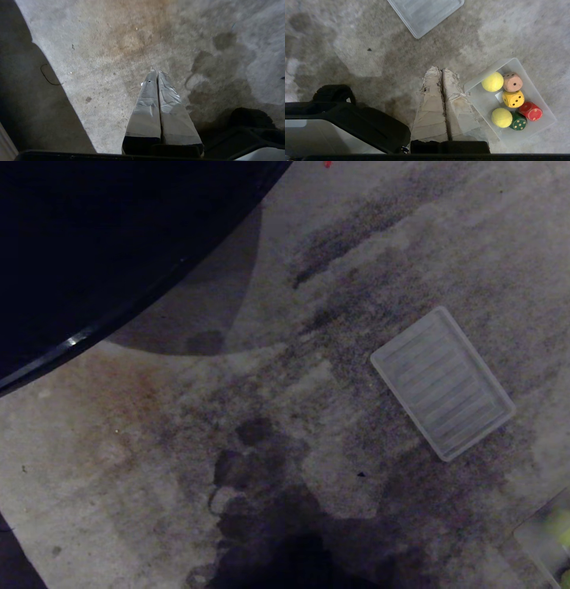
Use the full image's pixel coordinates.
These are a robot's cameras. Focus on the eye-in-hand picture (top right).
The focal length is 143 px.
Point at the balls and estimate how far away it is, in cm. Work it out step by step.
Position in the image: (492, 82)
Edges: (484, 89), (502, 77)
Size in the image = sqrt((502 - 484)^2 + (89 - 77)^2) = 22 px
True size ≈ 6.2 cm
Distance = focal length * true size / size in the image = 143 * 6.2 / 22 = 40.3 cm
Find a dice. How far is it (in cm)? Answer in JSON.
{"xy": [513, 99], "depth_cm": 44.2}
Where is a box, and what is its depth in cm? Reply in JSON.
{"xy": [534, 130], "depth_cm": 46.0}
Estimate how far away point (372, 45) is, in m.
0.468
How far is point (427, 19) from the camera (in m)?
0.436
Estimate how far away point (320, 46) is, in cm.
47.7
